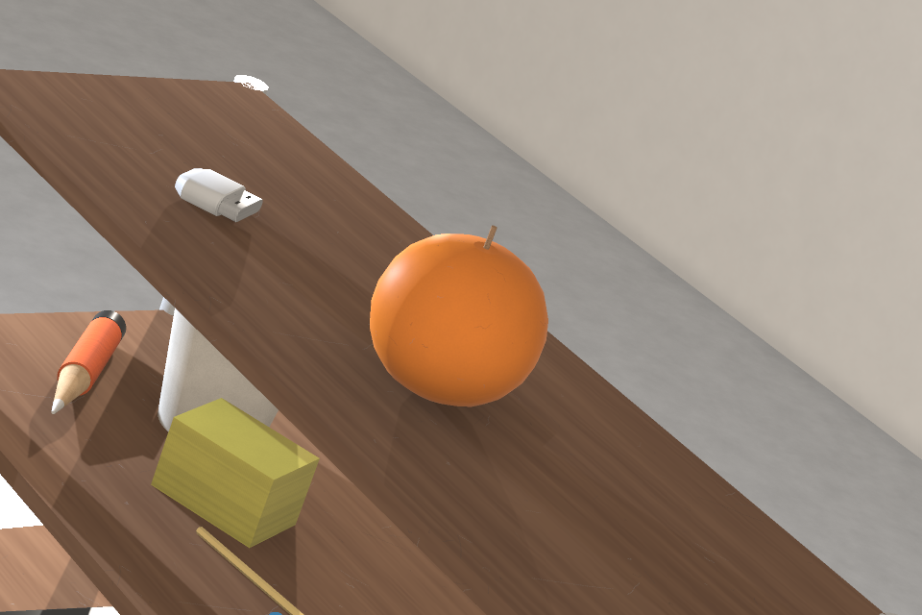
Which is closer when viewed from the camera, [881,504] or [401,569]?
[401,569]

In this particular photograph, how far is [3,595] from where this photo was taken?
1306 millimetres

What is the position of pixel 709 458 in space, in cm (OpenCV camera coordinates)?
(40.0, 24.3, 389.9)

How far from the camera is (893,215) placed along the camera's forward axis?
166.25 inches

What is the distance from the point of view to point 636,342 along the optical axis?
422.7 centimetres

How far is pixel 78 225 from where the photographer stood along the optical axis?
3874 mm

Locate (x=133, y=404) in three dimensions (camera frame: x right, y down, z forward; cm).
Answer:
(-16.8, 5.0, 124.3)

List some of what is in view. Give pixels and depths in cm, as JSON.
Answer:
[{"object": "block", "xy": [234, 472], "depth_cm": 114.9}]

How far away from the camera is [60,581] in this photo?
4.387ft

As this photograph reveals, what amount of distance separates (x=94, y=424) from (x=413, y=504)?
12.42 inches

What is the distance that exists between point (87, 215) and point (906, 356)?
3257 millimetres

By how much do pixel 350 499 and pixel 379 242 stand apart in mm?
145

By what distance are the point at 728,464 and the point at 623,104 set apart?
1.015 metres

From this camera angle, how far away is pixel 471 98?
4.988m

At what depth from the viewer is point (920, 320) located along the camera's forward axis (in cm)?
418.8

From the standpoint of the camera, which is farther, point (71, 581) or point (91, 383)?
point (71, 581)

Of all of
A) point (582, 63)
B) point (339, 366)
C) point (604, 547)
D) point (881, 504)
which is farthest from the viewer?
point (582, 63)

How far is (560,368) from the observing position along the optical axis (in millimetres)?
1106
